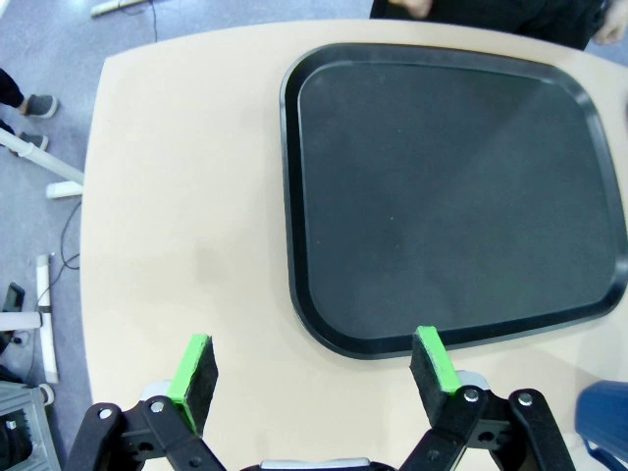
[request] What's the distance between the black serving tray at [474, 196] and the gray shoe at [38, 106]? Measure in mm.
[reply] 1717 mm
